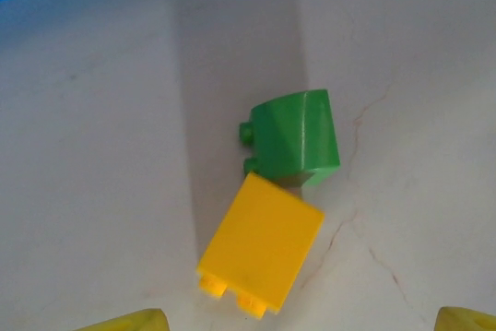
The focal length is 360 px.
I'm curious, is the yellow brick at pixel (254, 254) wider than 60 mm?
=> No
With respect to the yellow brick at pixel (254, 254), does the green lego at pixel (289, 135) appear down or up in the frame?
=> Up
